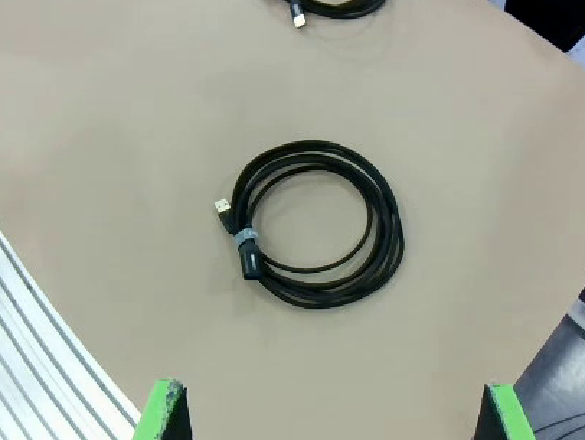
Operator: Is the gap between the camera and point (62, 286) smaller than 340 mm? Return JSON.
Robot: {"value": false}
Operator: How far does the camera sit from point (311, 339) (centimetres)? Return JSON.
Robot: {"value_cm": 43.1}
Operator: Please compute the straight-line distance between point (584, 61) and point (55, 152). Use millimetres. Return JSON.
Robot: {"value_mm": 1811}
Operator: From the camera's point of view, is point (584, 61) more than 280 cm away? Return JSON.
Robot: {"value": false}
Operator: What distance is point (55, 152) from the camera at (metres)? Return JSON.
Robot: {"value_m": 0.521}
